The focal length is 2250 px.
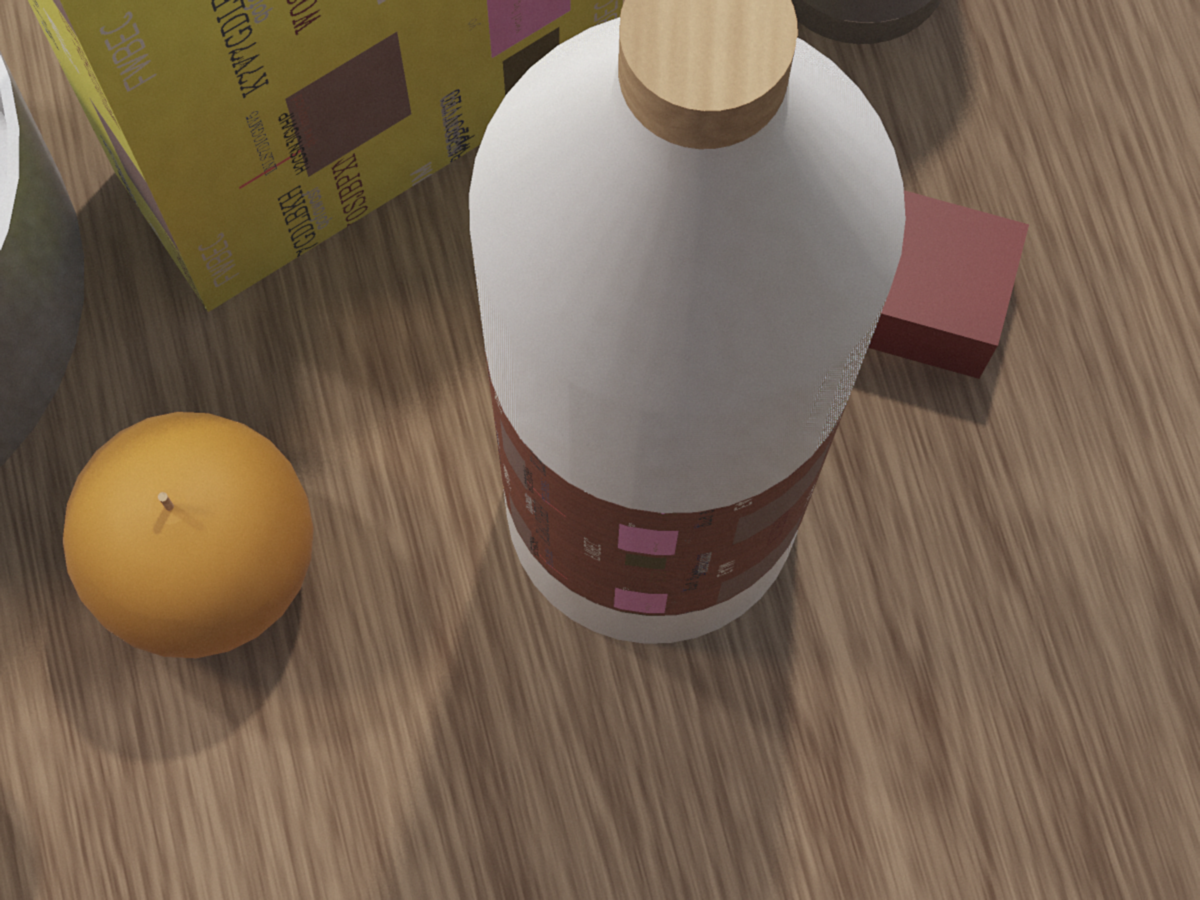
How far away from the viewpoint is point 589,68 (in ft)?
1.374

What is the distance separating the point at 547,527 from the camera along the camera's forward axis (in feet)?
1.895

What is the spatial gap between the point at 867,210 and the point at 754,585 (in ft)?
0.708

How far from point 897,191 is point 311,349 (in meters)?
0.281

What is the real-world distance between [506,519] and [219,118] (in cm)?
15.6

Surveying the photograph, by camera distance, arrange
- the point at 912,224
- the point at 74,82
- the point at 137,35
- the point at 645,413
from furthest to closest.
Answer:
the point at 912,224 > the point at 74,82 > the point at 137,35 > the point at 645,413

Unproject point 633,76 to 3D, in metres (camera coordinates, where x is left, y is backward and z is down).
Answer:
(-0.006, -0.378, -0.063)

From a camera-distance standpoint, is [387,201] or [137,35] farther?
[387,201]

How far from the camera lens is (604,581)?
59.7 centimetres

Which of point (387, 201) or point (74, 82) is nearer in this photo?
point (74, 82)

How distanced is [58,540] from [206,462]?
82mm

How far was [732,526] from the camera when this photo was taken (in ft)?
1.769

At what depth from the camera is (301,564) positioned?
0.633 metres

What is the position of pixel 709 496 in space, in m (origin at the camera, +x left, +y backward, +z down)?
(-0.025, -0.505, 0.010)

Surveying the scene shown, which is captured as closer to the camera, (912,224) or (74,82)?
(74,82)

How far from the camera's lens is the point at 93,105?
0.605 meters

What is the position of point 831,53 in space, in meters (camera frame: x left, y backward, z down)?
(-0.074, -0.719, -0.126)

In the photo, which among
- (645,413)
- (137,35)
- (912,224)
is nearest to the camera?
(645,413)

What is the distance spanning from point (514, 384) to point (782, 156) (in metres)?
0.102

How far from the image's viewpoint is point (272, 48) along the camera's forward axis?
22.54 inches

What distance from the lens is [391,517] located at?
2.216ft

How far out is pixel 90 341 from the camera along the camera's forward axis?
0.690 metres

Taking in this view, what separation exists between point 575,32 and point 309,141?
96 mm
